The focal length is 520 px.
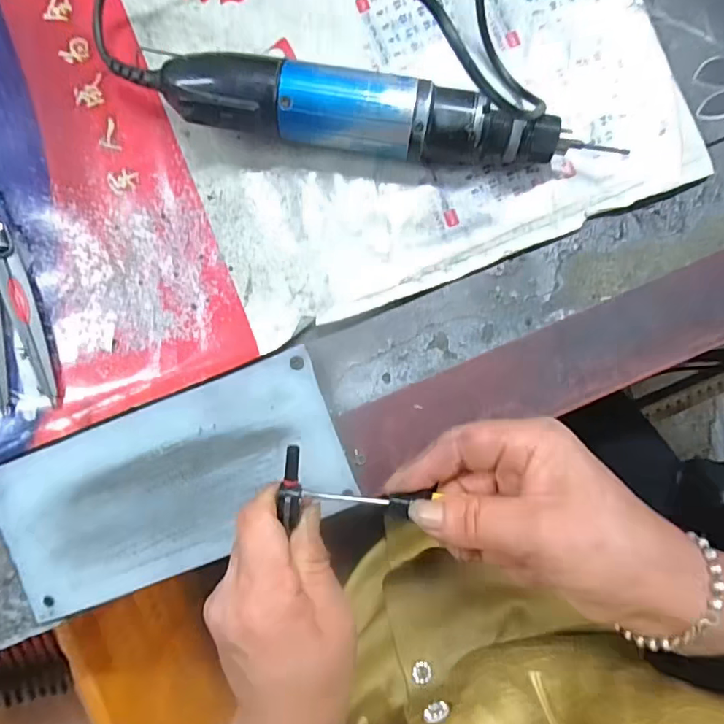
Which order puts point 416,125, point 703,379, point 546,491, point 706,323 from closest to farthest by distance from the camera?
1. point 546,491
2. point 416,125
3. point 706,323
4. point 703,379

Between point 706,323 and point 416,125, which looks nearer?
point 416,125

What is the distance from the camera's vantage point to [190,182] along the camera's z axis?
0.304 m

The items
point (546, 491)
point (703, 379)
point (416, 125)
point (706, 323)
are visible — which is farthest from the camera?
point (703, 379)

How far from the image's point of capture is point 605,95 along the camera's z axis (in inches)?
11.71

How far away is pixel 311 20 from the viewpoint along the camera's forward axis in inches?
12.04

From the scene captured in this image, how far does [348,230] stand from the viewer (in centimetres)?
30.0

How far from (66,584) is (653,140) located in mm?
410

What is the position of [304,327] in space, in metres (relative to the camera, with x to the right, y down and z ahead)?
(-0.032, -0.019, 0.293)

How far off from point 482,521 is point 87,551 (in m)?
0.219

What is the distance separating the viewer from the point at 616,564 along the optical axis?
201 mm

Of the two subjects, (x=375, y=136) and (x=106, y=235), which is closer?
(x=375, y=136)

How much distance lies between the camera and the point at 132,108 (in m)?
0.304

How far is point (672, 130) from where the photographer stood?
29.0cm

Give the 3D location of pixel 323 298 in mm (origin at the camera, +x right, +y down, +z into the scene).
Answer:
(-22, -36, 297)

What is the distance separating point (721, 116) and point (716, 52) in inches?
1.50

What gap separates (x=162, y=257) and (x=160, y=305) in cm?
2.8

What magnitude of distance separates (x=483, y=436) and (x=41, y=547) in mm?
250

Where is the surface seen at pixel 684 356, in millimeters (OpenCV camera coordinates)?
(179, -3, 290)

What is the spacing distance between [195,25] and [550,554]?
34.0 cm

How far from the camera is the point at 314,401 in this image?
11.50 inches

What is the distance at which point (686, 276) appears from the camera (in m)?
0.295
